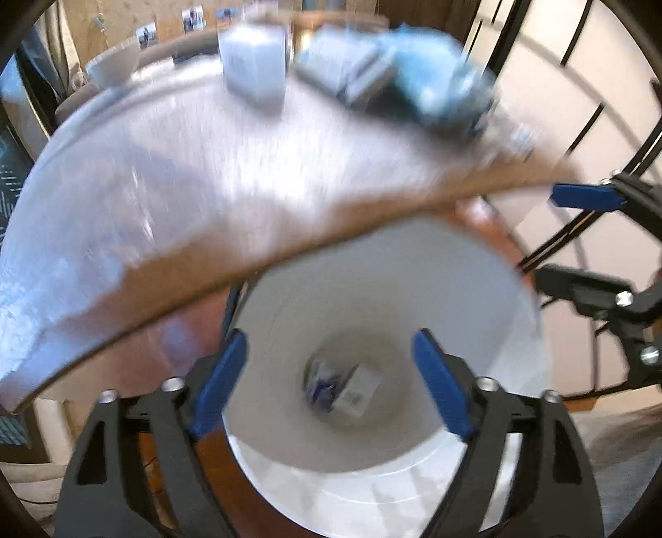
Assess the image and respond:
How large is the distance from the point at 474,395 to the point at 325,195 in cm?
10.0

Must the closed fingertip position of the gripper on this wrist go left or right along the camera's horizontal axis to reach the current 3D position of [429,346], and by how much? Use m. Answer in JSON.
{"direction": "right", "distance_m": 0.042}

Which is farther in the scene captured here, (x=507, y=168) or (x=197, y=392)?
(x=507, y=168)

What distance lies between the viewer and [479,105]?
0.409ft

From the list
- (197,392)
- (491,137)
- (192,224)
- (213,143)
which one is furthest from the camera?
(491,137)

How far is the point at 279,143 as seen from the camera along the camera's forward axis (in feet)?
0.41

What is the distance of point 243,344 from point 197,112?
6.30 inches

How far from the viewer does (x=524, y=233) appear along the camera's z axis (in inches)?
36.54

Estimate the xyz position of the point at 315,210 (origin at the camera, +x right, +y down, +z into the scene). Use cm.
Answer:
(-0.6, -2.6, 10.6)

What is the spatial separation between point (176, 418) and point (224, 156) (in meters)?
0.12

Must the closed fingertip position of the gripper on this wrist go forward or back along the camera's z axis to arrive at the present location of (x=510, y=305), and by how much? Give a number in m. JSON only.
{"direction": "forward", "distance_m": 0.066}

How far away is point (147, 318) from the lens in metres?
0.08

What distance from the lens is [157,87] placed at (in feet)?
0.55

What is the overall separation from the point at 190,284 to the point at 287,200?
0.178 feet

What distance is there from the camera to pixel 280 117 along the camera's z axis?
0.446 ft

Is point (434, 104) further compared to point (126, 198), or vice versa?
point (434, 104)

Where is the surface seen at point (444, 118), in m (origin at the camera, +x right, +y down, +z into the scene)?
(0.079, -0.103, 0.138)

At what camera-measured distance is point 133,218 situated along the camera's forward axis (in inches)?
3.83

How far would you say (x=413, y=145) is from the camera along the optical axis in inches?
5.28

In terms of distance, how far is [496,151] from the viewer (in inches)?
5.79

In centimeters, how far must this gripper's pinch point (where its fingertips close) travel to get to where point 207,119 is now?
15.8

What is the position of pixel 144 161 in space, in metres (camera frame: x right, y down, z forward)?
(-0.113, -0.066, 0.115)

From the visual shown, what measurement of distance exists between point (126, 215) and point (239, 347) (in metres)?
0.09

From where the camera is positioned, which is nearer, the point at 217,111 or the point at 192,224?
the point at 192,224

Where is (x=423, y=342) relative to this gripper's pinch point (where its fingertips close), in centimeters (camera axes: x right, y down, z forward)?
(4.1, -0.4, -2.9)

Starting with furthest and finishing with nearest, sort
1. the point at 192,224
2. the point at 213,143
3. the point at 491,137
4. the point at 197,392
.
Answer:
the point at 491,137 → the point at 213,143 → the point at 192,224 → the point at 197,392

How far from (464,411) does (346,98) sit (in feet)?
0.62
